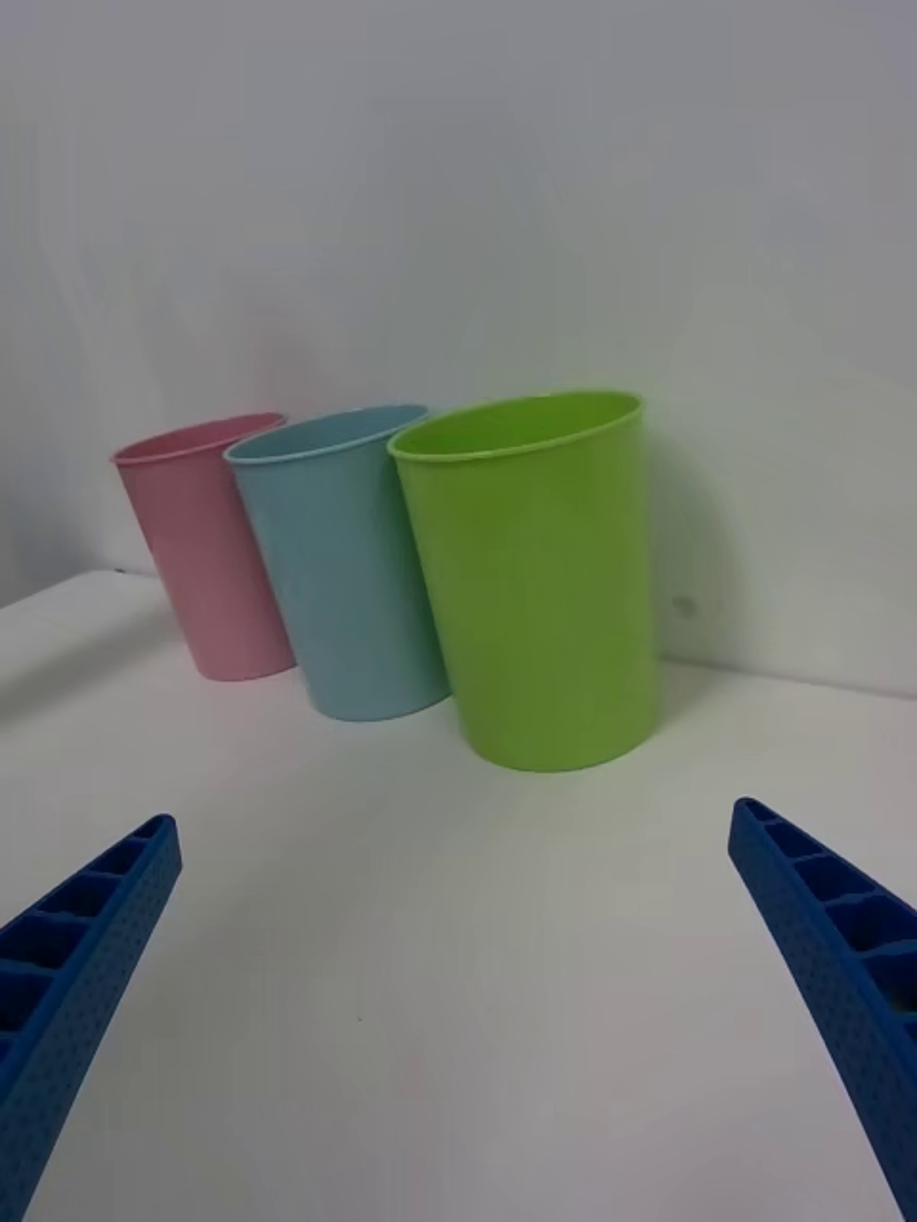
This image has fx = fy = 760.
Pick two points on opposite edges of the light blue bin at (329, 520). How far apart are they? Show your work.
Actual size ≈ 26.3 cm
Edge pixels: (325, 416), (348, 719)
Apparent size = √((348 - 325)² + (719 - 416)²) = 304 px
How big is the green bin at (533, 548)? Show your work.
Actual size ≈ 26.6 cm
Edge pixels: (512, 402), (566, 768)
Apparent size = √((566 - 512)² + (768 - 402)²) = 370 px
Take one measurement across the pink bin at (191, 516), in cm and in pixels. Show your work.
Actual size ≈ 25.7 cm
Edge pixels: (198, 425), (208, 677)
Apparent size = √((208 - 198)² + (677 - 425)²) = 252 px
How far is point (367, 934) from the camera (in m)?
0.411
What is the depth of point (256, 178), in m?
0.646
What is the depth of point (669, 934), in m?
0.374
